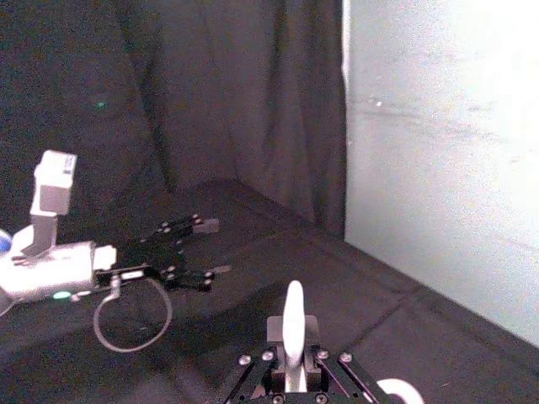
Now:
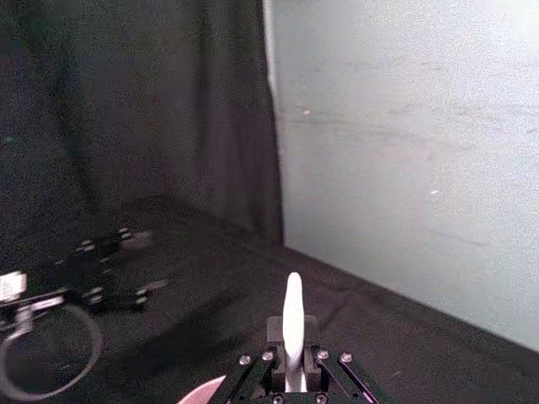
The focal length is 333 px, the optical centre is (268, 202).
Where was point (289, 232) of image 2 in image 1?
[351, 225]
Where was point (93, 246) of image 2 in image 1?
[169, 228]
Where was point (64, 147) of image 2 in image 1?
[149, 132]
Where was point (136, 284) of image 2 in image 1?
[204, 266]
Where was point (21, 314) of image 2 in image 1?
[113, 281]
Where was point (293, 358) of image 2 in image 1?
moved
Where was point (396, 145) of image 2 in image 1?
[474, 144]
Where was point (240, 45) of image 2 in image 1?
[315, 34]
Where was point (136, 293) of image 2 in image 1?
[204, 275]
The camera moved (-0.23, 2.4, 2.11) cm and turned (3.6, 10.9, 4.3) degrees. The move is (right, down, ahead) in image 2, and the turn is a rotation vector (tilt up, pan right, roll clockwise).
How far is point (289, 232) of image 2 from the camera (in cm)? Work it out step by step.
In image 1: (351, 225)
Lens distortion: small
Without the rotation = (351, 225) rotated by (-3.6, -10.9, -4.3) degrees = (289, 241)
Shift in y = 241 - 232 = 9 px, too small to triangulate
Depth ~ 100.3 cm
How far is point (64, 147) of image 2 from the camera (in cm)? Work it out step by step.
In image 1: (149, 132)
Lens distortion: small
Without the rotation = (149, 132) rotated by (-3.6, -10.9, -4.3) degrees = (68, 160)
Shift in y = 160 - 147 = 13 px
Pixels from centre = 160 - 202 = -42 px
Depth = (focal length * move down - pixels from centre * move ahead) / shift = (333 * 2.4 - (-42) * 2.11) / 13 = (799.2 - (-88.62)) / 13 = 887.82 / 13 = 68.3 cm
